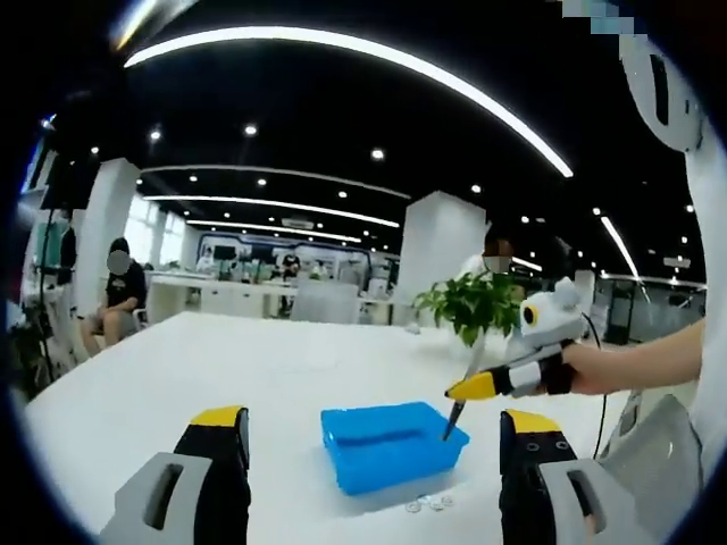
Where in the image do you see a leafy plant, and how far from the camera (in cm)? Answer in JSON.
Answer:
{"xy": [471, 308], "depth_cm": 69.4}

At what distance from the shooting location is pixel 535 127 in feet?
4.387

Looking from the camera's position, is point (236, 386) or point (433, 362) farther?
point (433, 362)

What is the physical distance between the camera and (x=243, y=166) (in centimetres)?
307.0

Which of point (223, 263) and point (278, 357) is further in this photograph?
point (223, 263)

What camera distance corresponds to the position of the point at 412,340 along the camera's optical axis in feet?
3.446

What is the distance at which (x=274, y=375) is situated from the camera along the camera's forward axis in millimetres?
492

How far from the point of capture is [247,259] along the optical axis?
4699mm

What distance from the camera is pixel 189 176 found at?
3.002 metres

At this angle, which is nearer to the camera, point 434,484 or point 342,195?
point 434,484

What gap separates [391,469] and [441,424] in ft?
0.413

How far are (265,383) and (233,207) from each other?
5.571m

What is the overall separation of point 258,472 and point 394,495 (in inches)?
6.33

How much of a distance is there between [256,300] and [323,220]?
9.954 ft

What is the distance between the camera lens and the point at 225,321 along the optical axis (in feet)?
2.870

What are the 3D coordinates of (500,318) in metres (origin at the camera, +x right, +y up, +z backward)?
(0.400, -0.075, -0.701)

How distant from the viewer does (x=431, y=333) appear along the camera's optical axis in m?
1.233

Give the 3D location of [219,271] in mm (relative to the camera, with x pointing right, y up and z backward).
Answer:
(-3551, 533, -4571)
